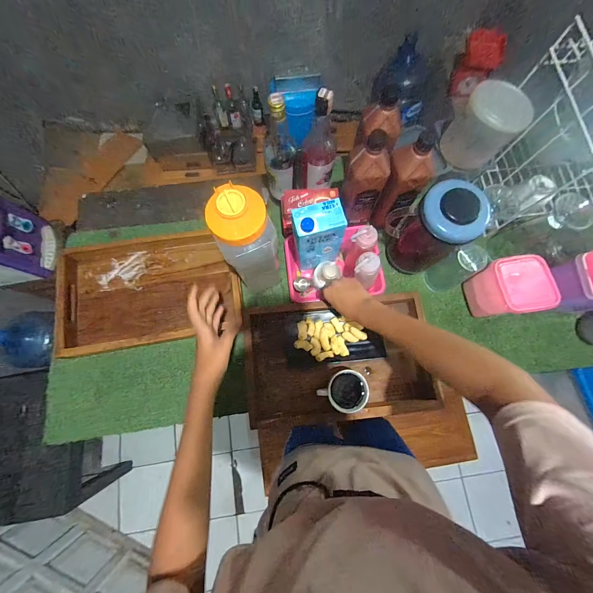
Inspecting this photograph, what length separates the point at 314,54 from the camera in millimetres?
1398

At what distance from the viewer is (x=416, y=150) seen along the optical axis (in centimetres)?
49.1

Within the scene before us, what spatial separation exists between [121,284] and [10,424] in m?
1.12

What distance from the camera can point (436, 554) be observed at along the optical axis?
9.02 inches

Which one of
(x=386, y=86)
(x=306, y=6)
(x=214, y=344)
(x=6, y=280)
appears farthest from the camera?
(x=386, y=86)

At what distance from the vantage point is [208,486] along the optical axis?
386mm

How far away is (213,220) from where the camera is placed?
417 millimetres

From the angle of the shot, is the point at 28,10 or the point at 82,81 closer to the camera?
the point at 28,10

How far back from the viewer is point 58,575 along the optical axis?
3.580 ft

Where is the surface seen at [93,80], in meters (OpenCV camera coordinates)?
(-1.210, -1.287, 1.618)

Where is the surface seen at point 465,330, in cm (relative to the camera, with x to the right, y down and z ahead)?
(40.5, 8.0, 65.1)

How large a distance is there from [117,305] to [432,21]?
1.85 metres

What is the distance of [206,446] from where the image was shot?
40.1 centimetres

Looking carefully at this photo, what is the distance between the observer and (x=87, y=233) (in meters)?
0.69

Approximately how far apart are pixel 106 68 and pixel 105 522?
252.9cm

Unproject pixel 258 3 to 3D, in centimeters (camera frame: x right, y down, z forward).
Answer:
(-18.1, -139.1, 129.2)

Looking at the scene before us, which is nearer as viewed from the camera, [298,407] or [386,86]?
[298,407]

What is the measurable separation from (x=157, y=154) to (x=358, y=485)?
1.94 m

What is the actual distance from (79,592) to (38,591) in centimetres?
15.8

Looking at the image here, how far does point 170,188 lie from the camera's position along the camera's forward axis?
74.5 cm

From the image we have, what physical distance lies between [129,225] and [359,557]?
0.81m

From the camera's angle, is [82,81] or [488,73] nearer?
[488,73]

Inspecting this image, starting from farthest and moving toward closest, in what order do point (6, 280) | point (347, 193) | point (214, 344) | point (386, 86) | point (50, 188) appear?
1. point (50, 188)
2. point (386, 86)
3. point (6, 280)
4. point (347, 193)
5. point (214, 344)
